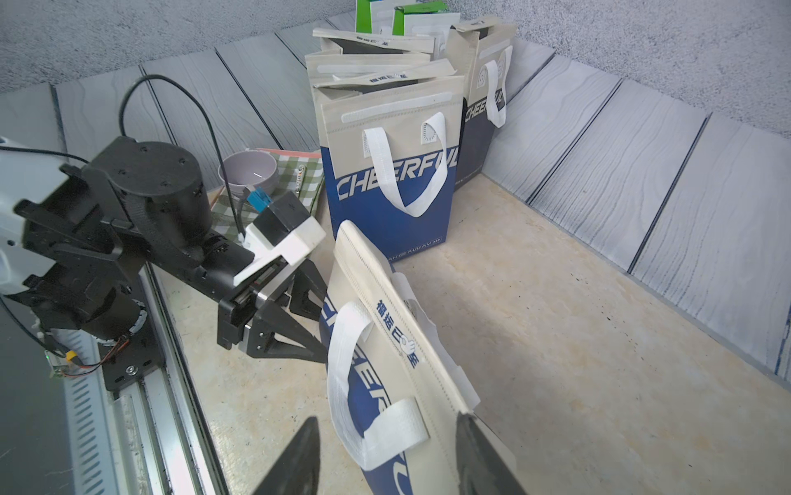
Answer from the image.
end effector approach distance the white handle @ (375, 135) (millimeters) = 309
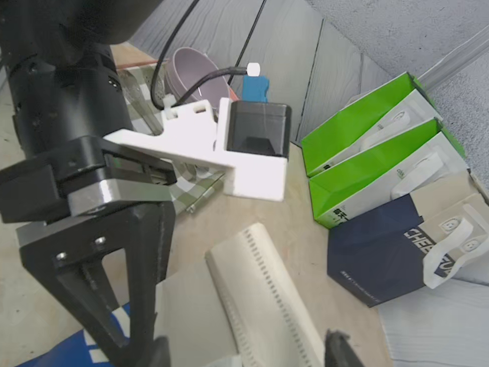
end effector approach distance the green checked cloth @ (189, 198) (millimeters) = 309
